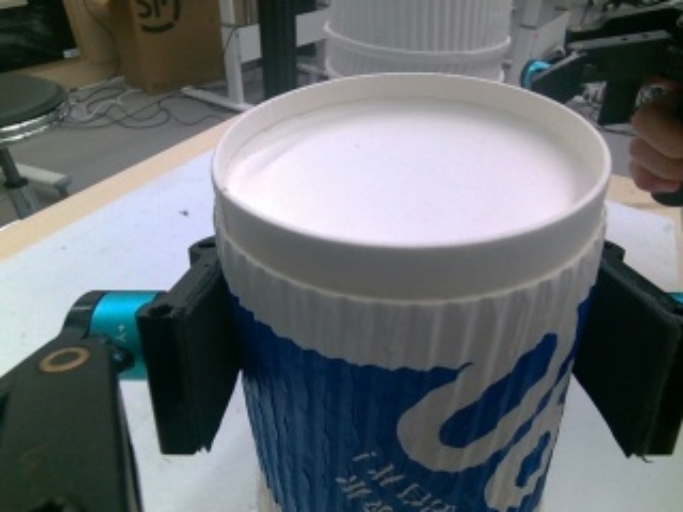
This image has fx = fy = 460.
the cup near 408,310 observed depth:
0.06 meters
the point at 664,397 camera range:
0.07 meters
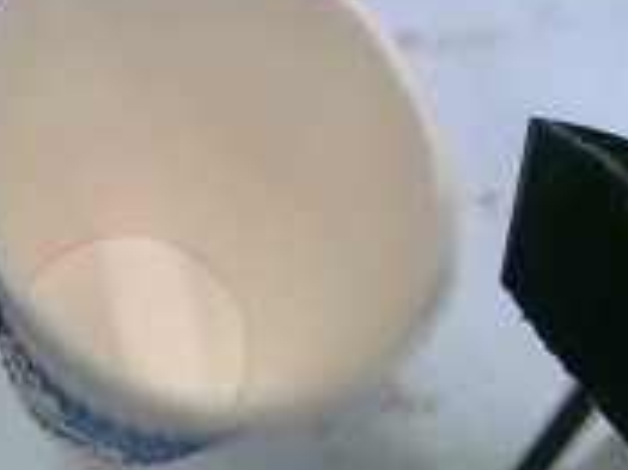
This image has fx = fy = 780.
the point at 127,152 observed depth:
0.14 meters
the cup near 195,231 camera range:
0.15 meters
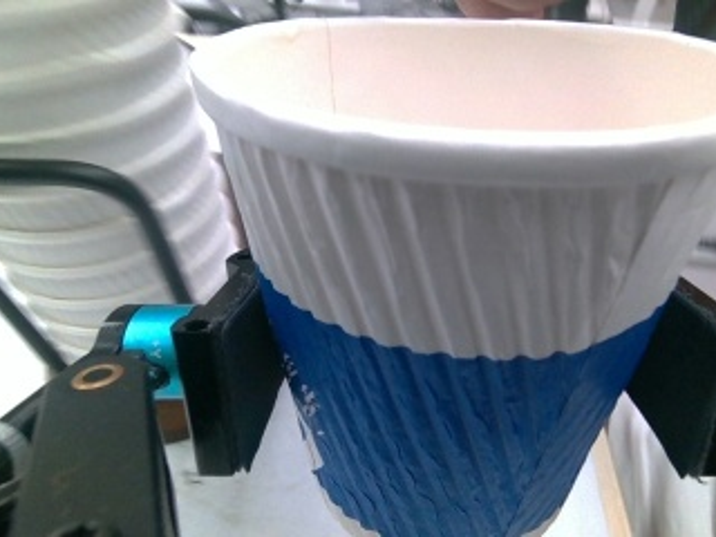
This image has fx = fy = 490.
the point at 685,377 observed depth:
0.08 meters
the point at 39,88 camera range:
0.12 meters
